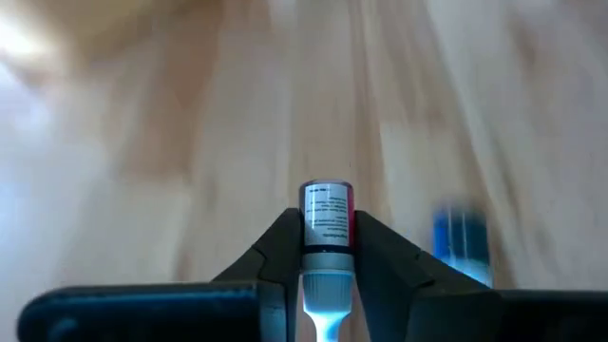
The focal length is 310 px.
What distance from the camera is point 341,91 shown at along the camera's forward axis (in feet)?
0.529

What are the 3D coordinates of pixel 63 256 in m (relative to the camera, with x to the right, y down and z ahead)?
(-0.095, 0.032, 0.119)

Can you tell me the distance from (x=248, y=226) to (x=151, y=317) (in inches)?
3.57

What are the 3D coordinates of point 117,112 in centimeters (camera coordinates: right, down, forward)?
(-9.5, -3.1, 15.5)

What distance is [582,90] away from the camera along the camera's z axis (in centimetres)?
16.1

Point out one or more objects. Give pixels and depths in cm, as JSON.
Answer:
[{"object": "red food coloring bottle", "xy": [327, 218], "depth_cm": 9.1}, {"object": "counter", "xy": [171, 142], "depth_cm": 14.5}]

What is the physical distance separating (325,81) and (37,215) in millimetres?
145

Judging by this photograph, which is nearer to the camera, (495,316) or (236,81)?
(495,316)

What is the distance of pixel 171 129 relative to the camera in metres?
0.149

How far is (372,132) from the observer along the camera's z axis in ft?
0.486

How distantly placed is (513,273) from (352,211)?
7.2 centimetres

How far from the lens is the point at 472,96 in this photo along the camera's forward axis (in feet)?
0.523

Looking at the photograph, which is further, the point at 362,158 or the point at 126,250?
the point at 362,158

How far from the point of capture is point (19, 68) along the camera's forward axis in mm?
170

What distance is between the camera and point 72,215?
0.418ft

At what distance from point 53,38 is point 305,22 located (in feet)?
0.453

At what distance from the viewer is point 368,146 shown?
0.144 metres

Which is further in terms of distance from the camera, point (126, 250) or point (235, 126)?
point (235, 126)
